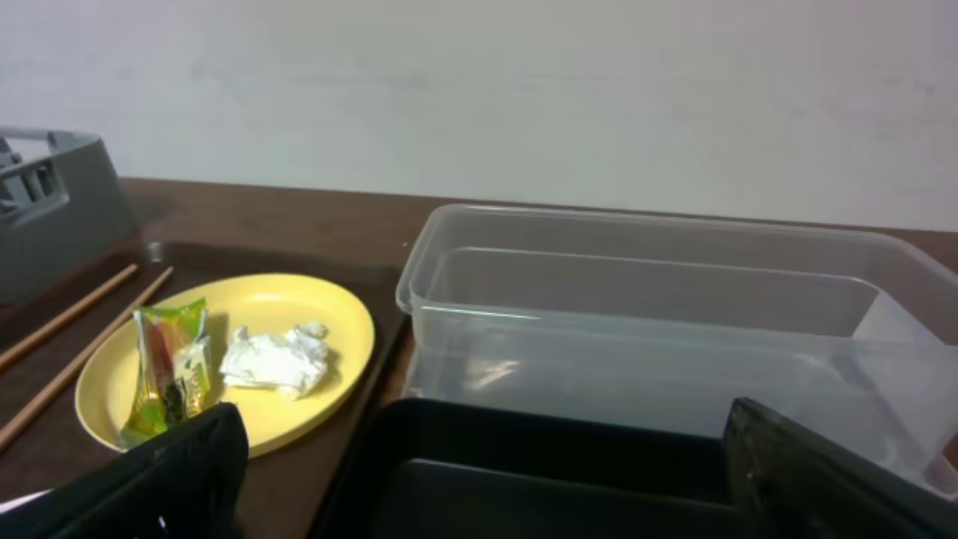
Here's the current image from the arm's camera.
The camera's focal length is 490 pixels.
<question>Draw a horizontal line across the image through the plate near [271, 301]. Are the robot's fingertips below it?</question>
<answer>Yes.</answer>
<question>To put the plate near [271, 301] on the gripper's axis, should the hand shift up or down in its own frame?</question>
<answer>Down.</answer>
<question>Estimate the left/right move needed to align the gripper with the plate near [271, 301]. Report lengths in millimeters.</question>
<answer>171 millimeters to the left.</answer>
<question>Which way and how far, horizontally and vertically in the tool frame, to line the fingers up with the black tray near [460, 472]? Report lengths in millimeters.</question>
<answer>9 millimeters to the left, 150 millimeters down.</answer>
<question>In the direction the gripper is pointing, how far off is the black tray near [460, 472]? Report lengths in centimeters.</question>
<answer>Roughly 13 centimeters.</answer>
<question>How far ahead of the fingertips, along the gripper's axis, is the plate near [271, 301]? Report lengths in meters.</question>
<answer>Roughly 0.28 meters.</answer>
